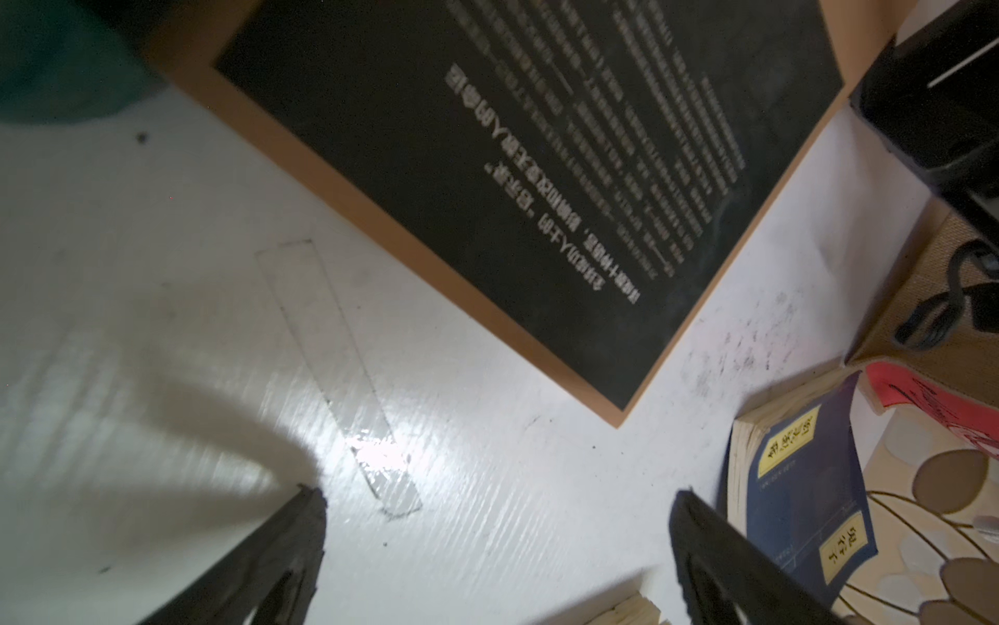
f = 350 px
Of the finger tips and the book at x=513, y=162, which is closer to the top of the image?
The book at x=513, y=162 is nearer the top of the image than the finger tips.
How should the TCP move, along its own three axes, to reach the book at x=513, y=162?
I'd say 0.4 cm right, 8.0 cm up and 3.1 cm forward.
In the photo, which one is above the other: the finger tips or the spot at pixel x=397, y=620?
In the photo, the finger tips are above the spot at pixel x=397, y=620.
